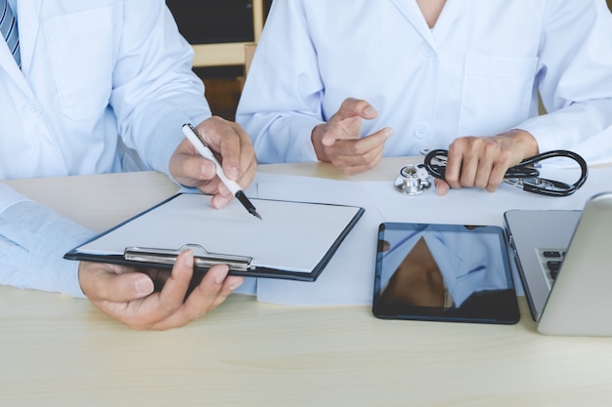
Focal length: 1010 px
Q: real length of the clipboard located at (x=228, y=237)?
Options: 2.6 in | 23.0 in | 5.4 in | 11.2 in
A: 11.2 in
Q: Let me know the length of the clipboard clip located at (x=197, y=257).
Options: 4.7 in | 7.0 in
A: 4.7 in
